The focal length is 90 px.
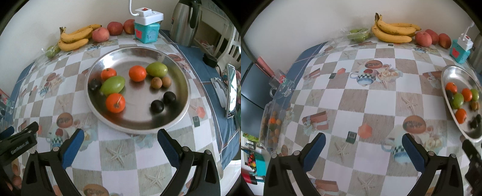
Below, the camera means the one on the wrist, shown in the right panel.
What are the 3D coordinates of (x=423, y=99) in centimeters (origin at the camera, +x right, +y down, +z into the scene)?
(13.8, -1.6, 18.0)

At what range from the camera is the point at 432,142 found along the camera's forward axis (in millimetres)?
136

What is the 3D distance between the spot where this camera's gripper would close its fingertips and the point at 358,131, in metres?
0.06

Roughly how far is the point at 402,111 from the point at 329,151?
0.18 m

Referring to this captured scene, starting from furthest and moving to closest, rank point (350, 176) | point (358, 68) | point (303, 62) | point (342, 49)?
1. point (303, 62)
2. point (342, 49)
3. point (358, 68)
4. point (350, 176)

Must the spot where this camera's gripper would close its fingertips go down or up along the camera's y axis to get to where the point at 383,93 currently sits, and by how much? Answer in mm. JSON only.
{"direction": "up", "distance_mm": 65}

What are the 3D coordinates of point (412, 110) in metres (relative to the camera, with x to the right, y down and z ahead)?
(0.103, 0.009, 0.176)

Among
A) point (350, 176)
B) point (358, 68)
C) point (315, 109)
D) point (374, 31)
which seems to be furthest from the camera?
point (374, 31)

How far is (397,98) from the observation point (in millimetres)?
196

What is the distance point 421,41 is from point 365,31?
222 millimetres

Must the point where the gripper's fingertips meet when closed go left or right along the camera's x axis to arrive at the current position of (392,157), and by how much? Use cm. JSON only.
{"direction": "right", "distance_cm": 5.4}

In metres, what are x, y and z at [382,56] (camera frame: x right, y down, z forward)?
(0.060, -0.159, 0.260)

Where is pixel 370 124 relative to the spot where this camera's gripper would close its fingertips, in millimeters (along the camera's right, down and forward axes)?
(16, 2, 54)

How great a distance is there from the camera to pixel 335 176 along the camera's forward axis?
5.89 inches

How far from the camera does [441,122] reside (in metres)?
0.15

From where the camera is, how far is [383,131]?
0.17 m

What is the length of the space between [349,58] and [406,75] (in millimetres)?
196

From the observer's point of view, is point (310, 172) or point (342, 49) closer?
point (310, 172)

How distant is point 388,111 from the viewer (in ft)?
0.62

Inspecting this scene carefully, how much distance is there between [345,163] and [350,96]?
0.15 metres

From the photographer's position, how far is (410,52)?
0.805 feet

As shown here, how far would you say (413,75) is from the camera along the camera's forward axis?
0.21m

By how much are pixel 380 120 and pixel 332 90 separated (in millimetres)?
155

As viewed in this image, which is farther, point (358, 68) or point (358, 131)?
point (358, 68)

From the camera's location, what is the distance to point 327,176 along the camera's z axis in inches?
5.98

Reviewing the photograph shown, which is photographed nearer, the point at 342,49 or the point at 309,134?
the point at 309,134

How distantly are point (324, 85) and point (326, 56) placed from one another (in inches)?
6.78
